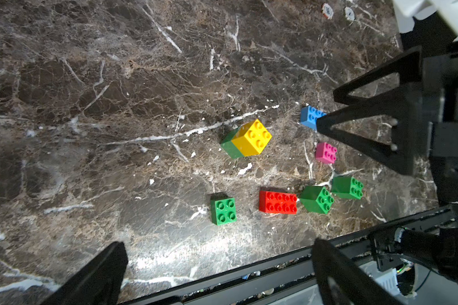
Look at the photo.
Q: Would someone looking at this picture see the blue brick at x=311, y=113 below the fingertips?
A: no
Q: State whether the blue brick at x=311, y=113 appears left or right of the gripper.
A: right
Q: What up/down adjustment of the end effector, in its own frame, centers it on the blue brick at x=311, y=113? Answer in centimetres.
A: down by 4.2 centimeters
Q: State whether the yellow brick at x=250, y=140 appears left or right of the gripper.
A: right
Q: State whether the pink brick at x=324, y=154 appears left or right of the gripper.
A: right
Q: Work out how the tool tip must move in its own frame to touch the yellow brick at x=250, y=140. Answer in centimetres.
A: right by 4.4 centimeters, then down by 2.3 centimeters, then forward by 15.5 centimeters
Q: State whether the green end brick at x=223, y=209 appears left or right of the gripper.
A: right
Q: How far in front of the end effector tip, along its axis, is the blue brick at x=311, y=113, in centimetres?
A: 30.6 centimeters
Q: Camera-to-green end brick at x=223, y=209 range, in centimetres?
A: 27.6 centimeters
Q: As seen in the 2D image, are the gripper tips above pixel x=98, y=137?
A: no
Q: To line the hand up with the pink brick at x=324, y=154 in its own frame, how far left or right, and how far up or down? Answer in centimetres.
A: right by 21.5 centimeters, then down by 10.7 centimeters
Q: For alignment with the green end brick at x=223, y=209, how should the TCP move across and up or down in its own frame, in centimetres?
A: right by 1.2 centimeters, then down by 12.0 centimeters
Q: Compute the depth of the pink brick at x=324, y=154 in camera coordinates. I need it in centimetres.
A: 37.8 centimeters
